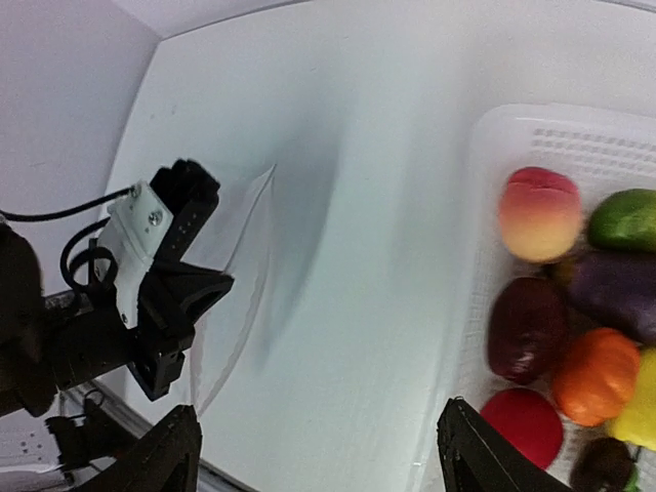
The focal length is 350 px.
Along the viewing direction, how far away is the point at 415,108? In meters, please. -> ~0.364m.
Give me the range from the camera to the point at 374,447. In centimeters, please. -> ~32.9cm.
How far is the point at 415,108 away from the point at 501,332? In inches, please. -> ~10.1in.
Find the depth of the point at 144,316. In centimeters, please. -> ~18.5cm.
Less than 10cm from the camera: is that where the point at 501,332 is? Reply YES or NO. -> NO.
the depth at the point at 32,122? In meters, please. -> ~0.450m.
